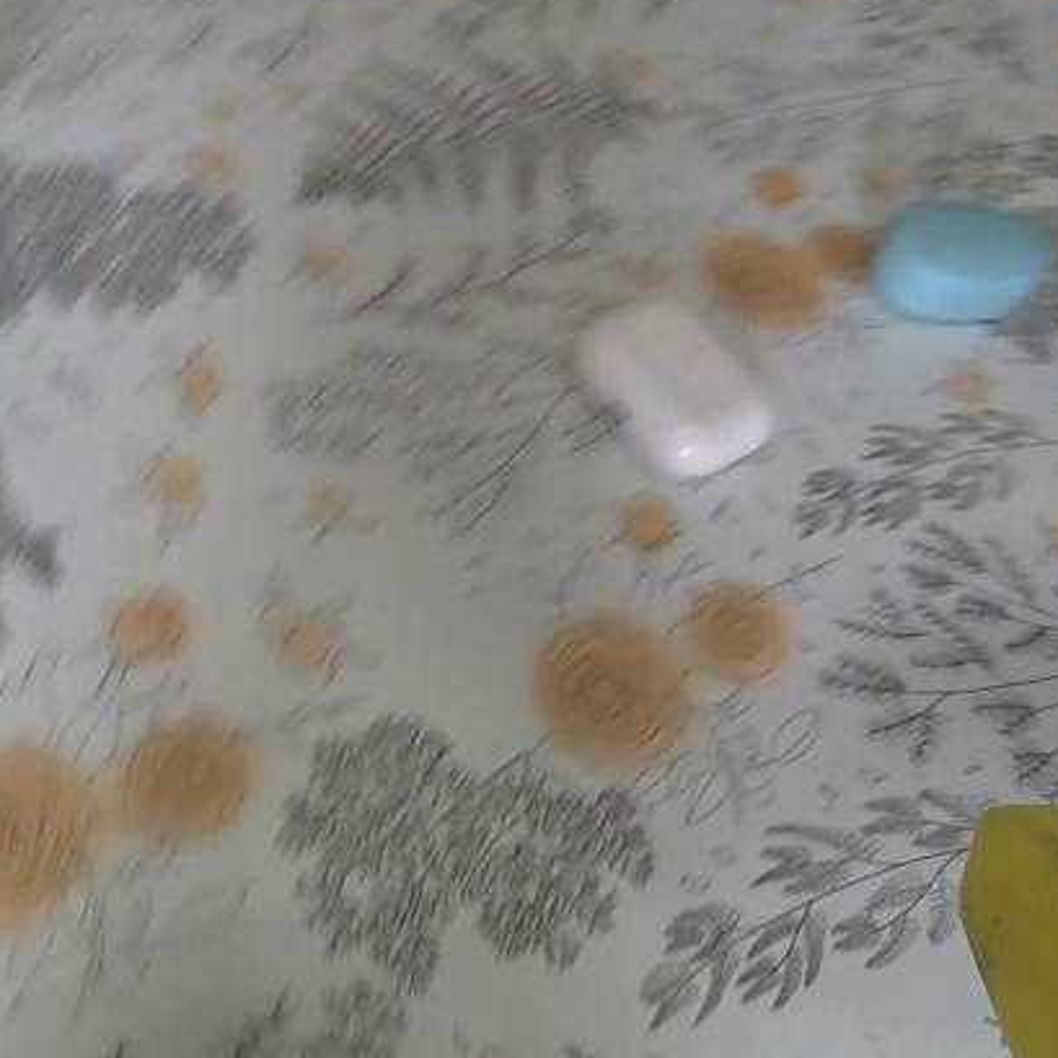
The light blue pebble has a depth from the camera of 13.3 inches.
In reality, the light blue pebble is 2.3 inches wide.
